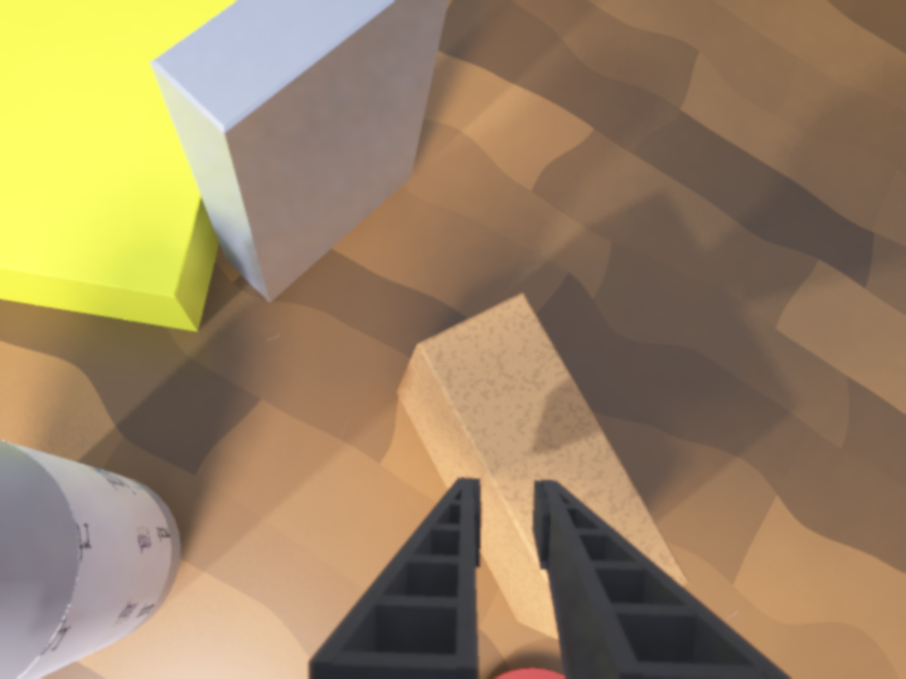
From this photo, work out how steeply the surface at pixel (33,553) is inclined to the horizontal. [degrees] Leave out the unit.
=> 68
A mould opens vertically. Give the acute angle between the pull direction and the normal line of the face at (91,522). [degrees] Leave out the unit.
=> 90
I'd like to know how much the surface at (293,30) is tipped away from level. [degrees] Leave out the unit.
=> 0
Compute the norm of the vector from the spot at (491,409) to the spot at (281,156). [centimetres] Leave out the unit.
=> 8.4
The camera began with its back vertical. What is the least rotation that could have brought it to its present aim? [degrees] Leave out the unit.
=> 72
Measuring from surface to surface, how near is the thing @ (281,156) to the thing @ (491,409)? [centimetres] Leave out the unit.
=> 5.5
